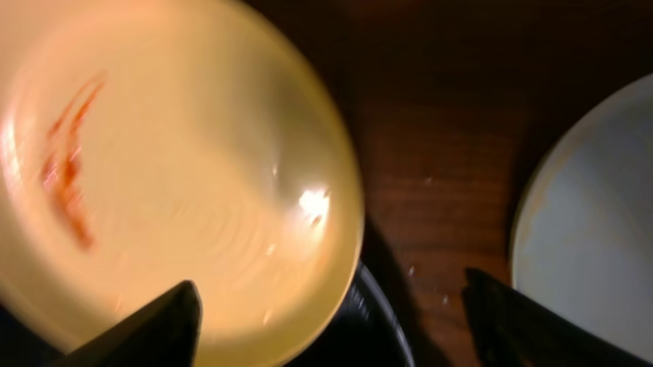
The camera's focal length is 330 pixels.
Projected onto the approach axis, the distance from the fingertips to the mint plate at pixel x=591, y=234 comes to 0.07 m.
Relative to the jaws, the side-to-side position of the mint plate at pixel x=591, y=234 is 0.14 m right.
